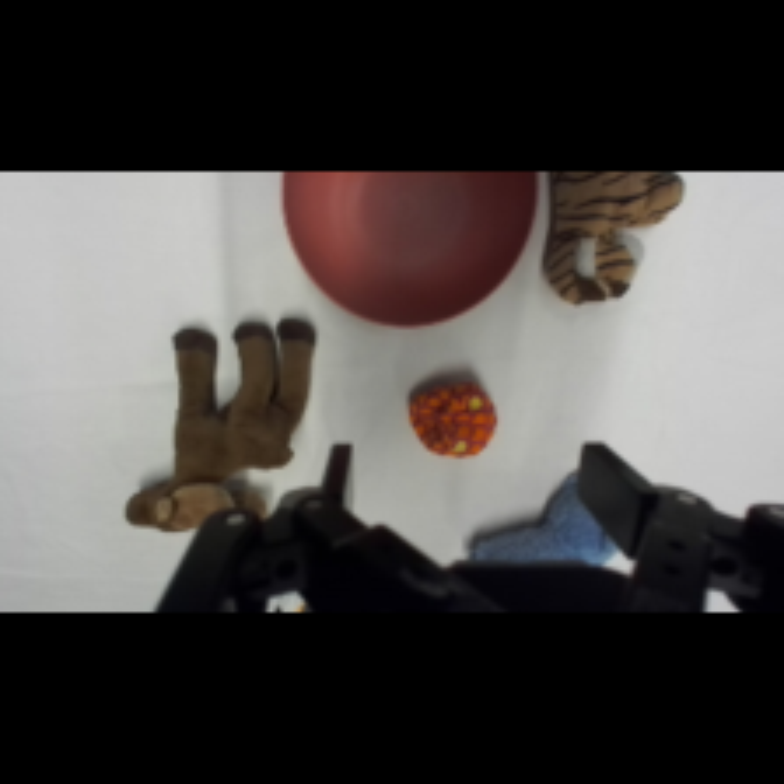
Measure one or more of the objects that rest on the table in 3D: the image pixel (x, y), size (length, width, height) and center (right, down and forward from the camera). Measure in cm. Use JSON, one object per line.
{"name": "brown plush moose", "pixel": [215, 446], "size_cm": [22.5, 12.2, 6.8], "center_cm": [-14.8, 3.6, 37.5]}
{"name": "orange patterned ball", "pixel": [456, 421], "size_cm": [6.9, 6.0, 5.1], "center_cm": [5.2, 2.0, 38.0]}

